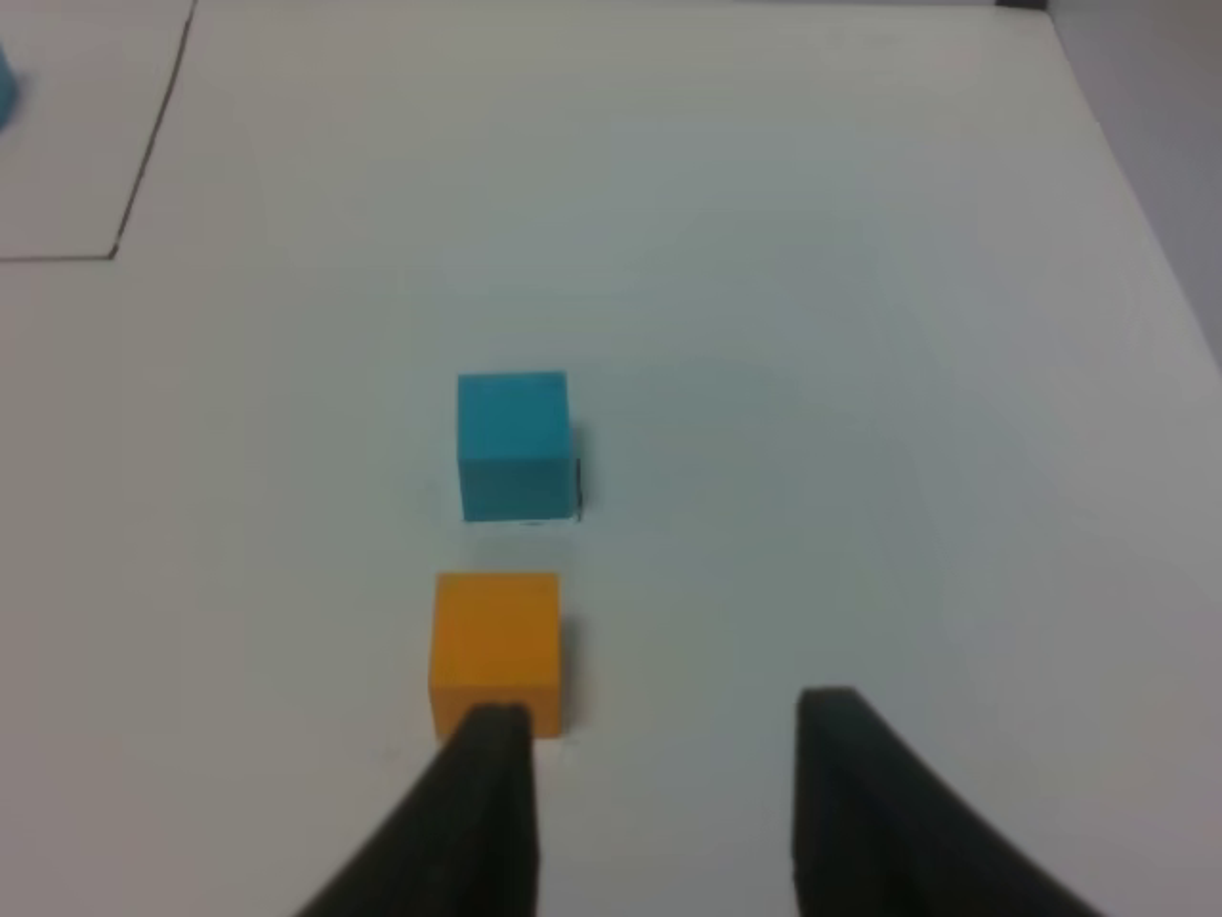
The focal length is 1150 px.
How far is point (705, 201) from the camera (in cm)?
55.7
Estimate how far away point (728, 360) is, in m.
0.489
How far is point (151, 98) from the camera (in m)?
0.593
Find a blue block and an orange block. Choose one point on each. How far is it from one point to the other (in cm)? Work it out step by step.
Blue block: at (516, 434), depth ≈ 40.5 cm
Orange block: at (493, 619), depth ≈ 36.0 cm
Gap across the image ≈ 5.9 cm
Depth gap = 40.5 - 36.0 = 4.5 cm
Distance = √(gap across the image² + depth gap²) = √(5.9² + 4.5²) = 7.4 cm
